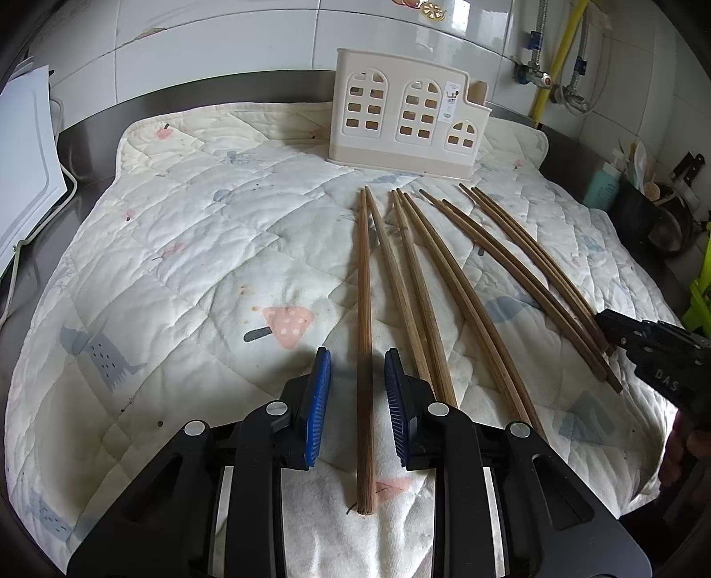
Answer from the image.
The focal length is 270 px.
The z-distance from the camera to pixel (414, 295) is 163 millimeters.
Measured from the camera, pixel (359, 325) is 141 millimeters away.
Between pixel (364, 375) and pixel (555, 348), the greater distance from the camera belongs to pixel (555, 348).
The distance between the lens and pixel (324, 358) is 113 millimeters.
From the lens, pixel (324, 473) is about 89 millimeters away.
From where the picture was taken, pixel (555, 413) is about 112 millimeters away.
